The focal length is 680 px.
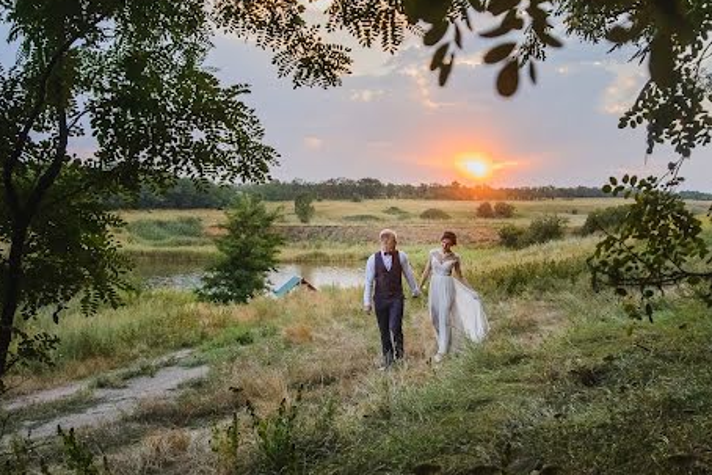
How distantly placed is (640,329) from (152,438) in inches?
219

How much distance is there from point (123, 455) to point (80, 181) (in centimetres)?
440

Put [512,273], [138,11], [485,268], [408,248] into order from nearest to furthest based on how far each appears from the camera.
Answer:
1. [138,11]
2. [512,273]
3. [485,268]
4. [408,248]

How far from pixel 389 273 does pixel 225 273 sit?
1949 centimetres

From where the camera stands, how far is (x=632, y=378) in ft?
19.5

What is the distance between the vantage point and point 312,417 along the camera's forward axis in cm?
697

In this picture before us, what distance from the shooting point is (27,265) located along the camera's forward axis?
376cm

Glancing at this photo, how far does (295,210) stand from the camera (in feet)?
215

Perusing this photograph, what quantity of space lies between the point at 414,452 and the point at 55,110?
3.44m

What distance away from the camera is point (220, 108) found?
3683 millimetres

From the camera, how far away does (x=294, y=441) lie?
5.86 meters

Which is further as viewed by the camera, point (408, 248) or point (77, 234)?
point (408, 248)

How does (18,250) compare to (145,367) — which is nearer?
(18,250)

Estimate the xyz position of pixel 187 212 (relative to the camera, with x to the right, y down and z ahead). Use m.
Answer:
(-17.76, -3.00, 76.31)

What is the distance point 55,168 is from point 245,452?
11.3 feet

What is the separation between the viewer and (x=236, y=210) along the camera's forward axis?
28.1 metres

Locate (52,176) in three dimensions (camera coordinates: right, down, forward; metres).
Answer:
(-1.42, -0.31, 3.43)

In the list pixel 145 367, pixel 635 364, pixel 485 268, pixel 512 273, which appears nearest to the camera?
pixel 635 364

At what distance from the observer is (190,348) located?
16372 millimetres

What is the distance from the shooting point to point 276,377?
9.59 m

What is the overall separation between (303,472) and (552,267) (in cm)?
1199

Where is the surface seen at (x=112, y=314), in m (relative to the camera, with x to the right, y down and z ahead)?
(-6.98, 2.14, 21.28)

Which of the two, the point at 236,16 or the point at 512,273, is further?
the point at 512,273
